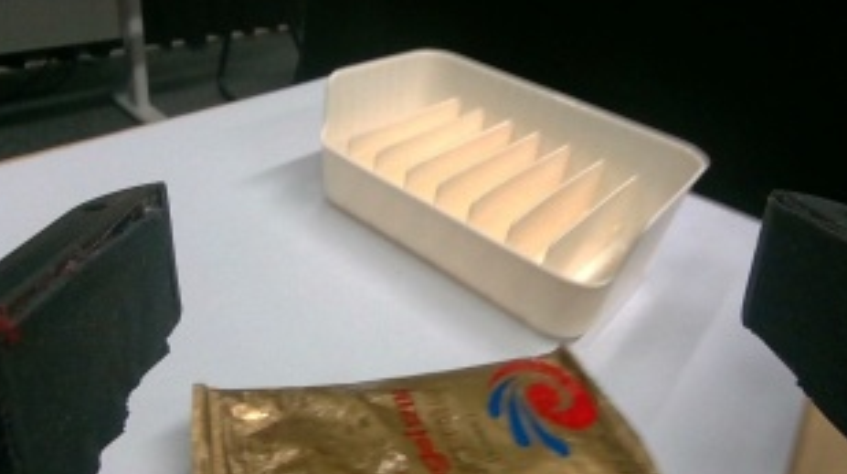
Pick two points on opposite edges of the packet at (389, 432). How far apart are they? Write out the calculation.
Physical span ≈ 19.7 cm
Edge pixels: (193, 432), (631, 432)
Apparent span = 631 - 193 = 438 px
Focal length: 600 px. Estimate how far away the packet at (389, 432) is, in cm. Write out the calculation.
Depth = focal length * physical span / apparent span = 600 * 19.7 / 438 = 27.0 cm
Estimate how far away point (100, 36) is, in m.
1.699
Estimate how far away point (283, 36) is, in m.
2.754
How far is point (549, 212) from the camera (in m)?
0.369
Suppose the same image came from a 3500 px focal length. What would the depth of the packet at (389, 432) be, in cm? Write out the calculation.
Depth = focal length * physical span / apparent span = 3500 * 19.7 / 438 = 157.4 cm
